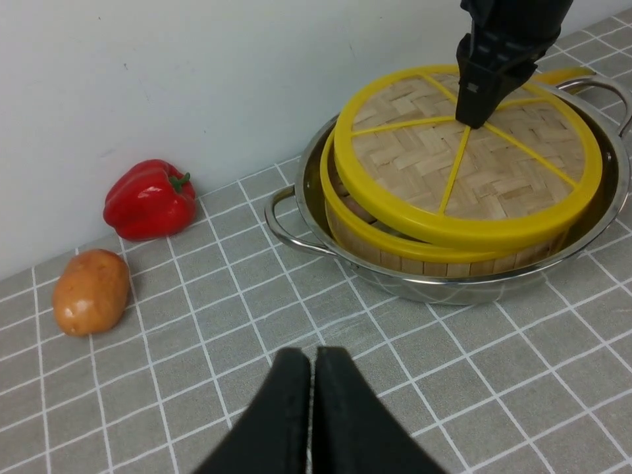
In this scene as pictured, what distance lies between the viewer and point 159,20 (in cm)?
53.7

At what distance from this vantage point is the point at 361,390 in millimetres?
96

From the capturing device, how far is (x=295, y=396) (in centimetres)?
9.3

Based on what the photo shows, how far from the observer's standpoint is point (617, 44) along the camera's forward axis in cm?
75.3

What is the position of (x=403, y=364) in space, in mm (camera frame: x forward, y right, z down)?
(469, 69, 100)

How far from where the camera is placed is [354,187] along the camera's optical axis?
1.543 ft

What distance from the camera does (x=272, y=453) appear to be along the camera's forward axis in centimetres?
7.7

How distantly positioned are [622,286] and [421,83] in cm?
24.0

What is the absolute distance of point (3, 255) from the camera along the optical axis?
0.616m

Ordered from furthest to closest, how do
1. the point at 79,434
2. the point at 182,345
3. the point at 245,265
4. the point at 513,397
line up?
the point at 245,265 → the point at 182,345 → the point at 79,434 → the point at 513,397

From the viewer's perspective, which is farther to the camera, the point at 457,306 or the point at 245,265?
the point at 245,265

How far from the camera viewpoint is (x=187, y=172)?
63.4 centimetres

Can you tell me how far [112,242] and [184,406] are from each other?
23.4 cm

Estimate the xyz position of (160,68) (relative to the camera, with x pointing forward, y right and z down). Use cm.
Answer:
(56.5, -14.8, -16.0)

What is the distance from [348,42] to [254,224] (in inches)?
8.56

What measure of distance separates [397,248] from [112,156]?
1.036 feet

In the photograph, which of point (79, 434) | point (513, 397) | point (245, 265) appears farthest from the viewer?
point (245, 265)

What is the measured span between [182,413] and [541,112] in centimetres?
38.9

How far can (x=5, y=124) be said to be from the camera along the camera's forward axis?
534 mm

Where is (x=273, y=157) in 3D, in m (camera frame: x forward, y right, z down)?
(0.686, -0.049, -0.093)

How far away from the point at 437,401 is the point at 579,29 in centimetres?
57.8

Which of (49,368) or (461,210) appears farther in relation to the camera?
(49,368)

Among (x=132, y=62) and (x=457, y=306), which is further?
(x=132, y=62)
